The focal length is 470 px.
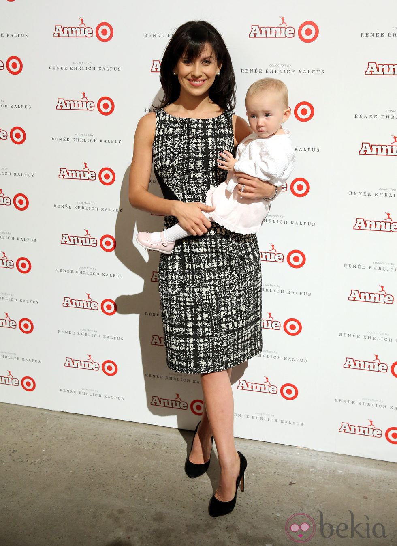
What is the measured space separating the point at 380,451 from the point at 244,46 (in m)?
2.06

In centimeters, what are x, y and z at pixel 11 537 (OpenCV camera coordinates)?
(-76, 108, 191)

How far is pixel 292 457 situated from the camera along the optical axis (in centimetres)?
241

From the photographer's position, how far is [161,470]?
7.54 feet

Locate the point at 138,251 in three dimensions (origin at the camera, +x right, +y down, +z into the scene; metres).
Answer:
(-0.31, -0.11, 2.43)

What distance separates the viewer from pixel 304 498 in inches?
83.6

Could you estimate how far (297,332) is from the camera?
2344 mm

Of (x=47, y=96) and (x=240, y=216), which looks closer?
(x=240, y=216)

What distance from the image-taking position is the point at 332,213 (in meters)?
2.14

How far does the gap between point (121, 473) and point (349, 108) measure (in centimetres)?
199

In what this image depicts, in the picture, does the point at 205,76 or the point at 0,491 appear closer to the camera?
the point at 205,76

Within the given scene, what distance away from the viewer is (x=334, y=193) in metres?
2.12

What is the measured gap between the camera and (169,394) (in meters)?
2.60

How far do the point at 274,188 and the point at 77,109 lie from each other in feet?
3.75

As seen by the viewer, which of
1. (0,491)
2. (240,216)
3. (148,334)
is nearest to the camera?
(240,216)

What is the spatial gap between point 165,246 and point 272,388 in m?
1.05

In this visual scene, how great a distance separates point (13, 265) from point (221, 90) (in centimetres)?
152

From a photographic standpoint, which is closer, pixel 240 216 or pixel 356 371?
pixel 240 216

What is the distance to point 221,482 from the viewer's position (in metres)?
2.02

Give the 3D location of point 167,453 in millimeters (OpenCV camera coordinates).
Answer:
(-159, 937, 2434)

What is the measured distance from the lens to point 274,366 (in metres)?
2.42

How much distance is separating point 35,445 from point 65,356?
498mm

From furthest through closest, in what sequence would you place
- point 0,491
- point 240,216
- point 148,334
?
1. point 148,334
2. point 0,491
3. point 240,216
